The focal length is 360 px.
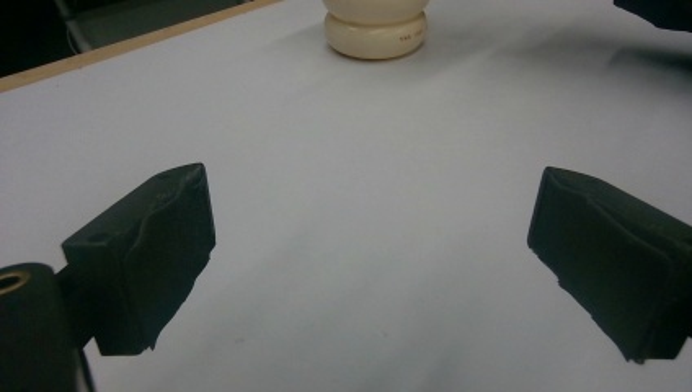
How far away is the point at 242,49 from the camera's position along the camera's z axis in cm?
37.9

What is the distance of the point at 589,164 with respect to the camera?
0.228 meters

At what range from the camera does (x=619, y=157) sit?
231mm

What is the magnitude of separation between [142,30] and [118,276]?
1.916 meters

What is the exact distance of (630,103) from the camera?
0.911 feet

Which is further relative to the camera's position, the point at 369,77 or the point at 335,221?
the point at 369,77

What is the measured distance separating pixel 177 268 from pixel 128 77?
1.128 feet

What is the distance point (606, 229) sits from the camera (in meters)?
0.067

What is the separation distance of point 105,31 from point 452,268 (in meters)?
1.829

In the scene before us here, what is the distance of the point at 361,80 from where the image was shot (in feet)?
1.038

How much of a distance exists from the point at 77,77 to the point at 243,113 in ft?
0.650

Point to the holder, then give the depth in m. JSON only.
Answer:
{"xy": [376, 31], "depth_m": 0.318}

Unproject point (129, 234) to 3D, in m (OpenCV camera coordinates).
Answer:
(-0.039, 0.007, 0.064)

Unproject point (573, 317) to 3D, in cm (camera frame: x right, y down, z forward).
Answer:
(10.0, 5.3, 15.5)

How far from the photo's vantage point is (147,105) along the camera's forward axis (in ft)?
0.987

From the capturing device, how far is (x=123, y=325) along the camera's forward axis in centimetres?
6.5

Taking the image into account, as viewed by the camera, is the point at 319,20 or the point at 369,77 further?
the point at 319,20

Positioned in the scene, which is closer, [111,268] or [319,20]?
[111,268]
